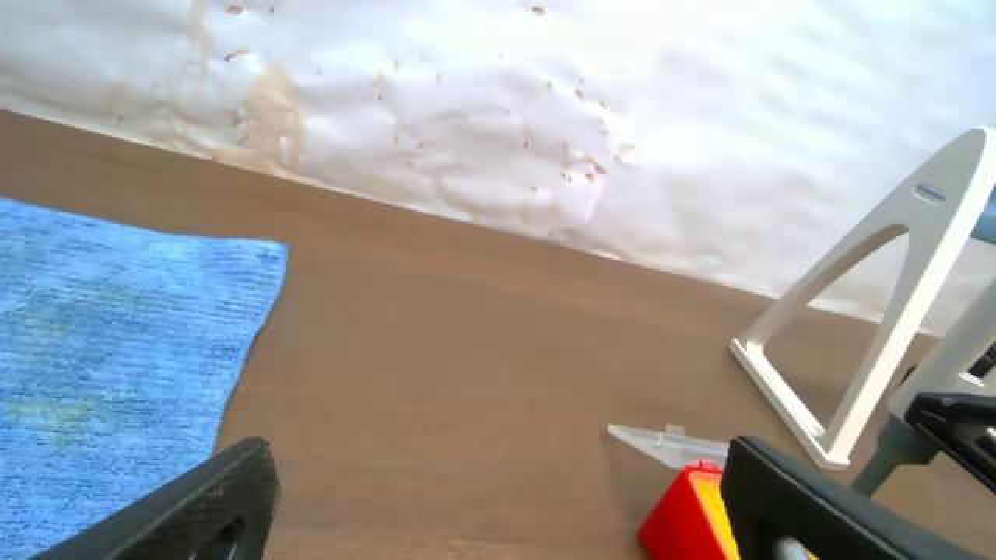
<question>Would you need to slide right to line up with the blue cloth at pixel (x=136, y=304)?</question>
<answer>no</answer>
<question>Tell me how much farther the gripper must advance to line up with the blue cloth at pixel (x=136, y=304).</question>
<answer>204mm forward.</answer>
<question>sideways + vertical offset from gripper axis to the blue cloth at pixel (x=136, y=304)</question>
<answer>247mm left and 87mm down.</answer>
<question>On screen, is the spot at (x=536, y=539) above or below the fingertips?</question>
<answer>Below.</answer>
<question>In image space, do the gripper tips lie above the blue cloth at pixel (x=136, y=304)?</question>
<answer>No.</answer>
